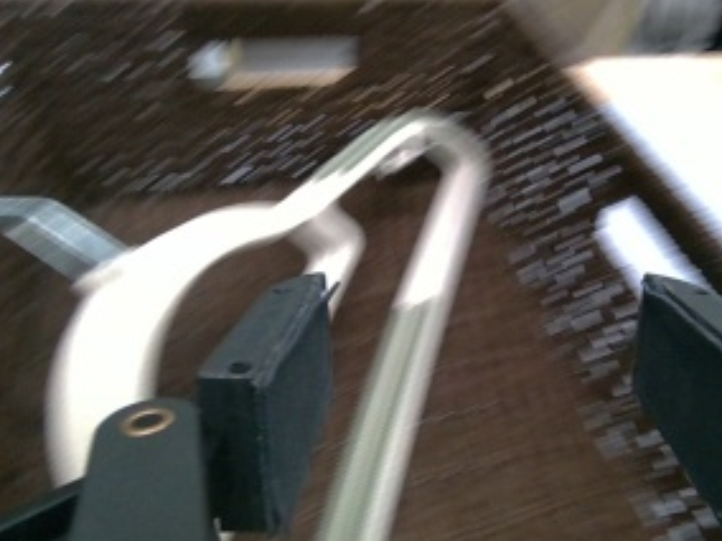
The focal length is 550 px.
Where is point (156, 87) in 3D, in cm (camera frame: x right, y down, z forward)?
(-10.5, -9.5, 30.2)

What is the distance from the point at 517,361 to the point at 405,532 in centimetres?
10.3

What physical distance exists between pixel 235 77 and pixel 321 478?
212 mm

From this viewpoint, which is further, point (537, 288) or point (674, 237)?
point (537, 288)

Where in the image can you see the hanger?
(423, 283)

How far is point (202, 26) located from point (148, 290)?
145 mm

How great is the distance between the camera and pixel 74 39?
277mm

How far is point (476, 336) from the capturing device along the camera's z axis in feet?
0.950

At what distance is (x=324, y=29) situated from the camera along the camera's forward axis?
0.973 feet

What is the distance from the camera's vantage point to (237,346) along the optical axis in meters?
0.080

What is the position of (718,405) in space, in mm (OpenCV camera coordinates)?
(51, 19, 73)

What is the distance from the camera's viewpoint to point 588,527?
0.736 ft

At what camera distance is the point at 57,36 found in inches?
10.78

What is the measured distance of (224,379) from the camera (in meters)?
0.072

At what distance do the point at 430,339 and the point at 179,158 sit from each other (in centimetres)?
17.9

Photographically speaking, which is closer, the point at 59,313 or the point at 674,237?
the point at 674,237

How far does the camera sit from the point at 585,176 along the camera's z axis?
0.800ft

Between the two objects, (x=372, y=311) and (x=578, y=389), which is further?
(x=372, y=311)
